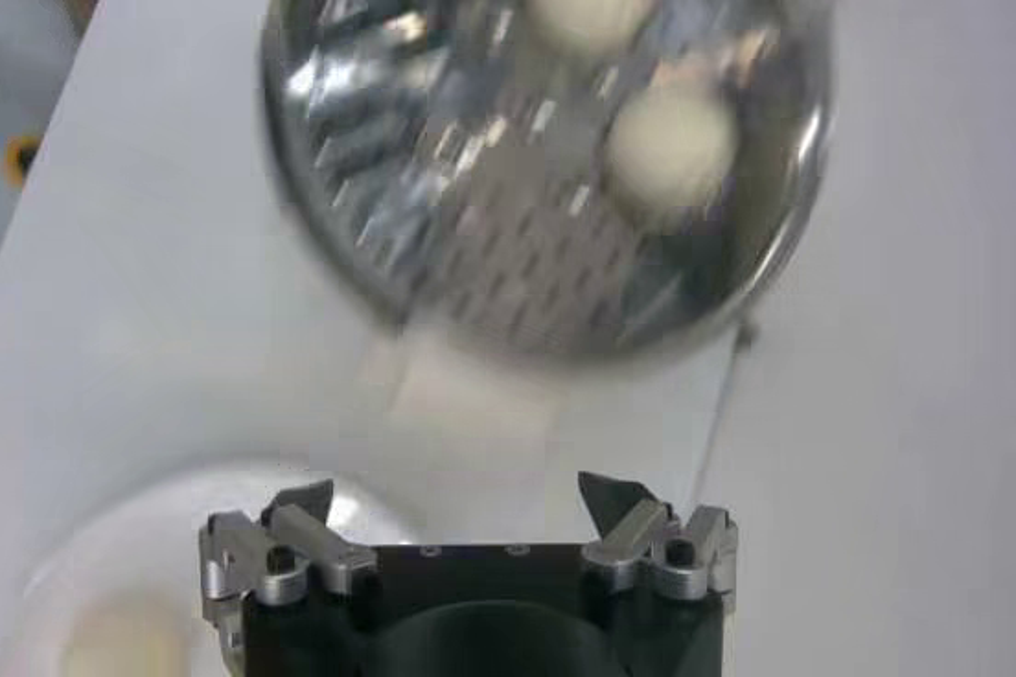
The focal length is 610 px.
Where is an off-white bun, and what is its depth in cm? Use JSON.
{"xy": [674, 133], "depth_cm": 33.3}
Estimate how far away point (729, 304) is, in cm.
30.2
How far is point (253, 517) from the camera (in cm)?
43.2
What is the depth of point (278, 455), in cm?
44.8
